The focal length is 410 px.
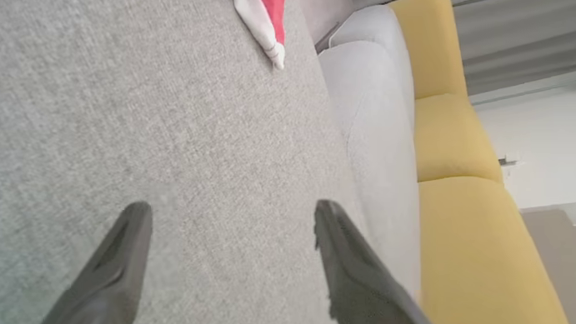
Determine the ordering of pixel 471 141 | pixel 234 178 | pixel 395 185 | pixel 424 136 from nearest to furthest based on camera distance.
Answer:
pixel 234 178 < pixel 395 185 < pixel 471 141 < pixel 424 136

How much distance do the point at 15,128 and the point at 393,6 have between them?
290.0 cm

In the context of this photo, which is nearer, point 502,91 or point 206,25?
point 206,25

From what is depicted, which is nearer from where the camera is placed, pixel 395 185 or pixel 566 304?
pixel 395 185

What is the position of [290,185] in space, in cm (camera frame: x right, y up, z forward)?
(0.1, -1.3, 23.5)

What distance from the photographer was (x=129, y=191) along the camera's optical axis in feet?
0.409

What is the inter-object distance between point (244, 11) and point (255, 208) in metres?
0.104

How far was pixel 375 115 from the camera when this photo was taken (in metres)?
0.891

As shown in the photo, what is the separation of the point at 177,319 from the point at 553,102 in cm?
337.0

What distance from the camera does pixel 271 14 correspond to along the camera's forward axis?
0.734 feet

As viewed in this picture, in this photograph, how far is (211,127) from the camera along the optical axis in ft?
0.562

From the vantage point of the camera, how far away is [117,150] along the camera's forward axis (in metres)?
0.123

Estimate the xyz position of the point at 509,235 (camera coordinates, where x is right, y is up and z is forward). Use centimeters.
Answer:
(65.9, -22.2, 130.1)

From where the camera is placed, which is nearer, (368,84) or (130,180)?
(130,180)

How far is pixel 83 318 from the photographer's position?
0.065 meters

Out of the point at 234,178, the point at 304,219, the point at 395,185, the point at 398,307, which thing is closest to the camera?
the point at 398,307

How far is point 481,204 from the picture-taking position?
1480 mm

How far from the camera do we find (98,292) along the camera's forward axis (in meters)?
0.070

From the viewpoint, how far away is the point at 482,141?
6.482ft

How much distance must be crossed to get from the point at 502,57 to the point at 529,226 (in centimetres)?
206.0

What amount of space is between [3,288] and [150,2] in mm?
111

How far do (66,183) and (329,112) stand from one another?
0.290 m

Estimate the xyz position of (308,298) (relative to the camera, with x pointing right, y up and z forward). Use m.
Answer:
(0.012, -0.077, 0.229)
